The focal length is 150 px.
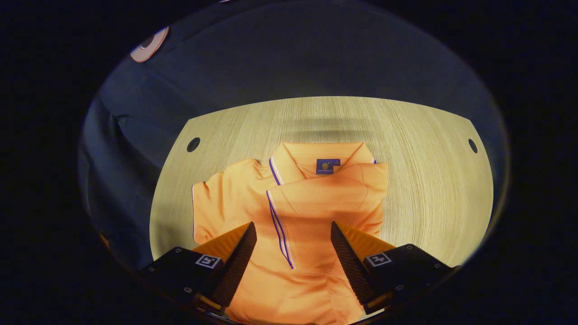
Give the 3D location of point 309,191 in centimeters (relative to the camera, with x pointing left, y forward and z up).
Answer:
(-3.0, 21.7, -4.3)

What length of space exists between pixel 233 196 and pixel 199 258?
190mm

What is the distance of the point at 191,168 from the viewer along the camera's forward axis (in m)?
0.315

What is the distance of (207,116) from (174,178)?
253 millimetres

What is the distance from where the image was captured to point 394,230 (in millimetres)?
160

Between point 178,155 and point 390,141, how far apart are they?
563 millimetres

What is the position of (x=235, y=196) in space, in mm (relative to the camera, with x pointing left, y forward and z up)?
(97, 243, -62)

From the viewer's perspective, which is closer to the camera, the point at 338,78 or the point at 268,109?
the point at 338,78

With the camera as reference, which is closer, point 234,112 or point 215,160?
point 215,160

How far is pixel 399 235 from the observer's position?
0.153 metres

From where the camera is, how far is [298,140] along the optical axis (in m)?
0.282

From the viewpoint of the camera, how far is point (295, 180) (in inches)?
9.09

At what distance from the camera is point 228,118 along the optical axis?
0.370m

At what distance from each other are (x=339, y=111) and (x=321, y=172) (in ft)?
0.587

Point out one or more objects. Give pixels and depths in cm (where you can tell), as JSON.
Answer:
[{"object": "pale wood-grain desk", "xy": [429, 180]}, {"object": "orange short-sleeved polo shirt", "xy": [235, 203], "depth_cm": 23.8}]

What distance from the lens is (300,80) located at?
0.274 m

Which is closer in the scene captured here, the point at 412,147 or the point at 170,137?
the point at 412,147

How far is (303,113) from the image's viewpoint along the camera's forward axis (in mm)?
316
